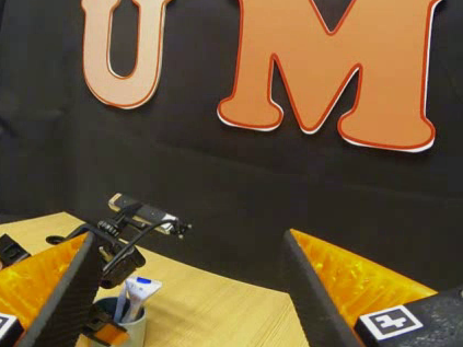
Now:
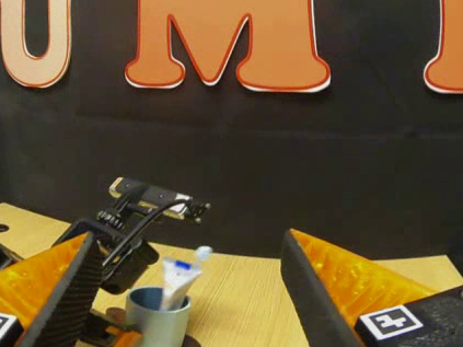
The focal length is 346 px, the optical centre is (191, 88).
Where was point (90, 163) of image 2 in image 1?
[165, 192]
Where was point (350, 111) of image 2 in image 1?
[445, 173]
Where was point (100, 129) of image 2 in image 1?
[182, 161]
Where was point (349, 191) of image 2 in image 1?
[424, 253]
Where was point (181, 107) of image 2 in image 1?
[272, 151]
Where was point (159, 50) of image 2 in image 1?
[257, 90]
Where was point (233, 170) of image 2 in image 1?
[315, 221]
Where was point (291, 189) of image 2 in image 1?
[369, 246]
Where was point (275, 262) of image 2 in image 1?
hidden
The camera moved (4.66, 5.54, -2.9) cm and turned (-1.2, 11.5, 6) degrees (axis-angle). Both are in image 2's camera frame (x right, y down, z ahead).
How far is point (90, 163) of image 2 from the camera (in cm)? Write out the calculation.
In image 1: (165, 192)
Lens distortion: too large to triangulate
Depth by eye: about 64.2 cm
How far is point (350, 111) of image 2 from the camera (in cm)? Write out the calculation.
In image 1: (445, 173)
Lens distortion: too large to triangulate
Depth by eye: about 44.9 cm
